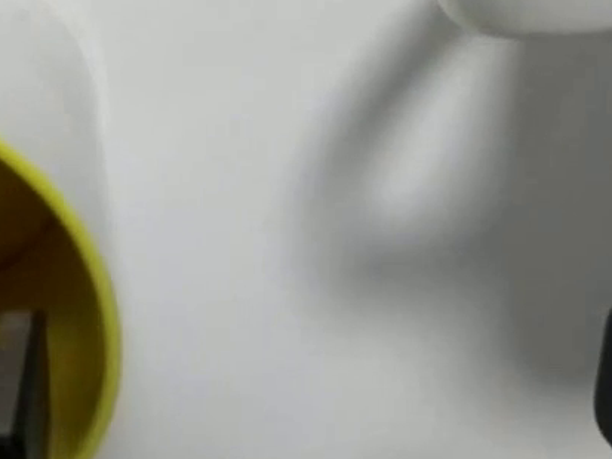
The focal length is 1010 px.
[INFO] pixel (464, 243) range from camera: 0.26 m
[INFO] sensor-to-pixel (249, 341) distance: 0.26 m
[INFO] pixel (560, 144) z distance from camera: 0.26 m
